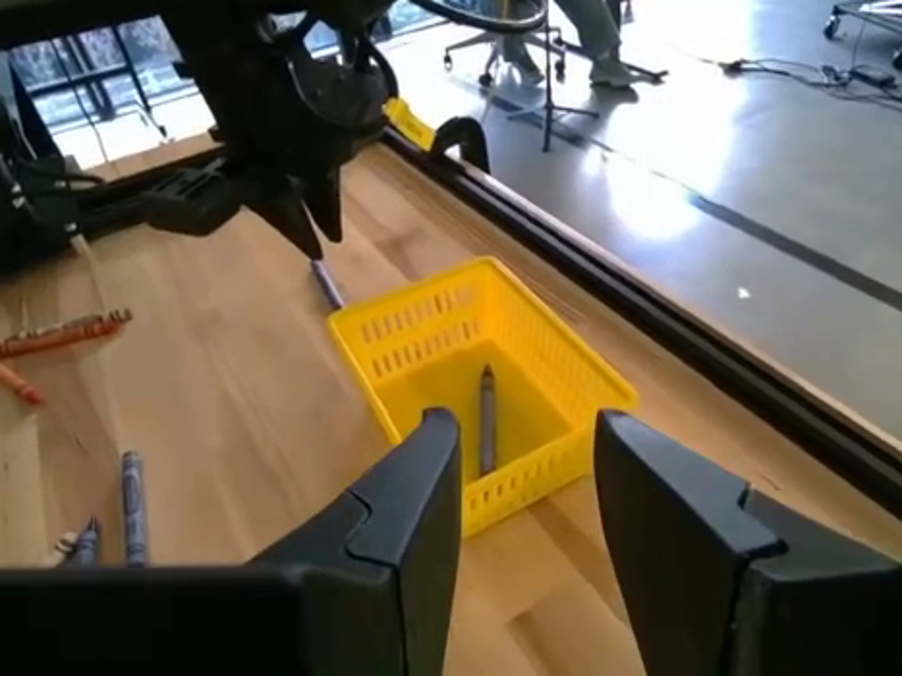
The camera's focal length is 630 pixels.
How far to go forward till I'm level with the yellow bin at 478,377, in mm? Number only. 264
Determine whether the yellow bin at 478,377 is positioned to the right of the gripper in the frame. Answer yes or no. no
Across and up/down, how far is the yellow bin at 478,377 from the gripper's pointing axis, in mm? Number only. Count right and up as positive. -11, -113
